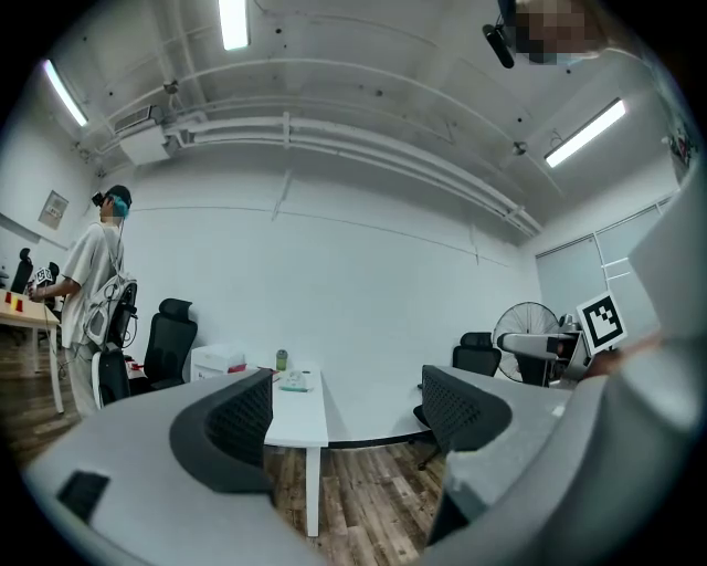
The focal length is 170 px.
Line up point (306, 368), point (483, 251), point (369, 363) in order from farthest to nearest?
point (483, 251) → point (369, 363) → point (306, 368)

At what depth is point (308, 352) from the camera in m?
1.337

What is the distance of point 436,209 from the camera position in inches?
80.08

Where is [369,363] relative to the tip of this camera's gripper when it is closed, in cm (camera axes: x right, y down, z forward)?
(13.7, 65.1, 130.7)

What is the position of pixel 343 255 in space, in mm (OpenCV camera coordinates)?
(-100, -279, 1592)

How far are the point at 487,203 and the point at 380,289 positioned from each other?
6.225 feet

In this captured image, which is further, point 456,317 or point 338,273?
point 456,317

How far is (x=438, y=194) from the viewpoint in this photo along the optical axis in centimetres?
212.4

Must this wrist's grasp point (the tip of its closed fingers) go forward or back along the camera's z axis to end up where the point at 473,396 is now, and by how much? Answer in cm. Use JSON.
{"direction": "back", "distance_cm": 6.3}

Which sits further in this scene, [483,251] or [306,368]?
[483,251]

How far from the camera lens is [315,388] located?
0.894 metres

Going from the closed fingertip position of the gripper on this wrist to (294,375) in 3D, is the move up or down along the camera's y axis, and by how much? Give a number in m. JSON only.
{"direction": "down", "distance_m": 0.515}

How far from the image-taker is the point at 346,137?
1.348m

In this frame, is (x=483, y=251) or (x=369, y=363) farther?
(x=483, y=251)

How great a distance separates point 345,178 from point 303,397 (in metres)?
2.176

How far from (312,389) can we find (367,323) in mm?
767

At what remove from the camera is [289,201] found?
1617 millimetres

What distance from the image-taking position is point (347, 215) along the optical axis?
5.603 ft

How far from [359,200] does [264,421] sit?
201.4cm

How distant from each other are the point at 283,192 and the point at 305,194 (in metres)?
0.244

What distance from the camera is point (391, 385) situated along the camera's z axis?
1.412 m

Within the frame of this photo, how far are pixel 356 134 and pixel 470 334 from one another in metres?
2.302

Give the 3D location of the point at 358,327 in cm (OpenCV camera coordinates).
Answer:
(4.5, 38.5, 146.8)

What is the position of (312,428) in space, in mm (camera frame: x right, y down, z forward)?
(-153, 534, 499)

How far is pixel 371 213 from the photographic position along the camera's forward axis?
177.6 centimetres

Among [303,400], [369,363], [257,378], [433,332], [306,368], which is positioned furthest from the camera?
[433,332]

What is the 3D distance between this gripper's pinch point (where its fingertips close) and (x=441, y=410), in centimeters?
5.8
